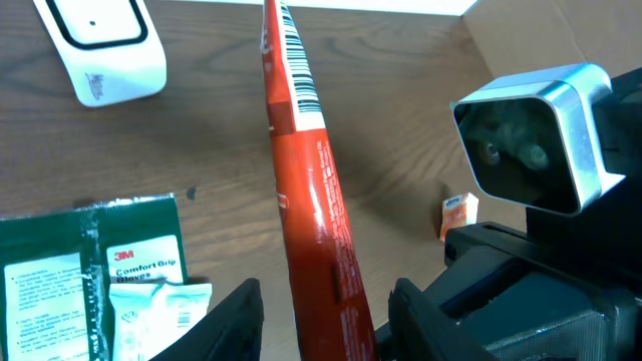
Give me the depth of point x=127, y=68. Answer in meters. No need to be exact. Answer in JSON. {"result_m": 0.33}
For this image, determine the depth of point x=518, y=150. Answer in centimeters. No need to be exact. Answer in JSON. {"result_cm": 10}
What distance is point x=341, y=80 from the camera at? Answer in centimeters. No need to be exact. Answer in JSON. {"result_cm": 53}
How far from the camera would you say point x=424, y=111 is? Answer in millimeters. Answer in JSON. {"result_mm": 611}
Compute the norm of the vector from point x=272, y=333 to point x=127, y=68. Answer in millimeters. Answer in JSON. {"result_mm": 314}
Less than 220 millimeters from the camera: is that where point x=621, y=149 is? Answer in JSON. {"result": true}
